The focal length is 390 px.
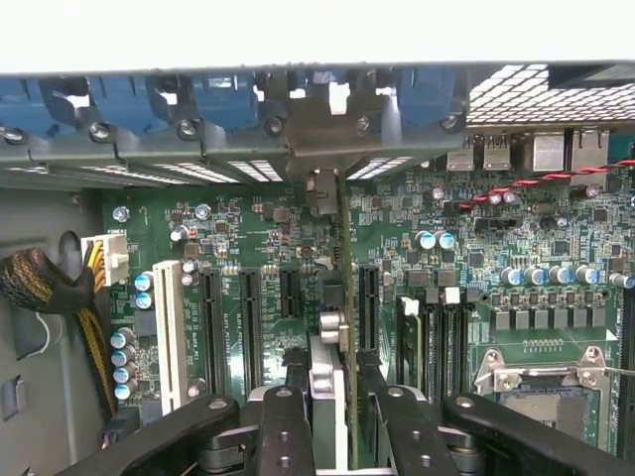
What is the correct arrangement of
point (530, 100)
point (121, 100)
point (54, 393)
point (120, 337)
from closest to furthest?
point (121, 100) < point (530, 100) < point (54, 393) < point (120, 337)

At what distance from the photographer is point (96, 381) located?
19.9 cm

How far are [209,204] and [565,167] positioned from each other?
0.566 feet

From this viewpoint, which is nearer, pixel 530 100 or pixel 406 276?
pixel 530 100

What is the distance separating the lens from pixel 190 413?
0.314 ft

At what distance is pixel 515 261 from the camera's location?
20.7cm

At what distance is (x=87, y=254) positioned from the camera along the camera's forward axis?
0.562ft

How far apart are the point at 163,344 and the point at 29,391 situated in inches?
2.17

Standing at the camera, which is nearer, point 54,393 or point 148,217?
point 54,393

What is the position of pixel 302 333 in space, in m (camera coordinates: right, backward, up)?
(-0.008, -0.208, -0.048)

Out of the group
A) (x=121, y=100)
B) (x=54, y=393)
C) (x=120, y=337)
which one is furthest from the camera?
(x=120, y=337)

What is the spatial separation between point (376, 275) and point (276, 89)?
126mm

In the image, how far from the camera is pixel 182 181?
0.553ft

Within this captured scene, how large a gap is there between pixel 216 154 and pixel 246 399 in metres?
0.16

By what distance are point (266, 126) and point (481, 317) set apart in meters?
0.17

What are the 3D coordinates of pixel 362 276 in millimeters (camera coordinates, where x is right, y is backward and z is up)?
(23, -199, -17)

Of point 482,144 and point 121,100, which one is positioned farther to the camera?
point 482,144

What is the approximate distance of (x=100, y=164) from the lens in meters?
0.10

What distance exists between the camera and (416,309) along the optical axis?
0.19m

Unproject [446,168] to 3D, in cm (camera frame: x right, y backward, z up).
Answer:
(6.4, -19.0, 3.6)

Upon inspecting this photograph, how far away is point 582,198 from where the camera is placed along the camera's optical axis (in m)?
0.20

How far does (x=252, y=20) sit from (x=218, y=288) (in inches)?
6.55

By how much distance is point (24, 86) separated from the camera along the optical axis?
2.96 inches
